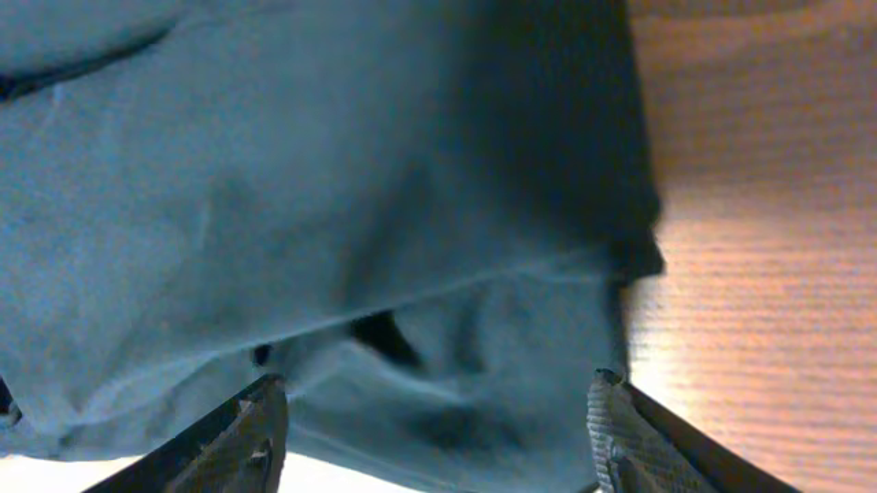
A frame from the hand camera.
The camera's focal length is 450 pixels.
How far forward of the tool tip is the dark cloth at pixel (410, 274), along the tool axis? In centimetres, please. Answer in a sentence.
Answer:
Only counting the approach direction, the dark cloth at pixel (410, 274) is forward of the fingertip plane by 6.3 centimeters.
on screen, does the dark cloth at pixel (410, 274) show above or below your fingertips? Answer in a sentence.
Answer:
The dark cloth at pixel (410, 274) appears above the fingertips in the photo.
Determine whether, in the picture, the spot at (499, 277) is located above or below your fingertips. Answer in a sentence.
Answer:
The spot at (499, 277) appears above the fingertips in the picture.
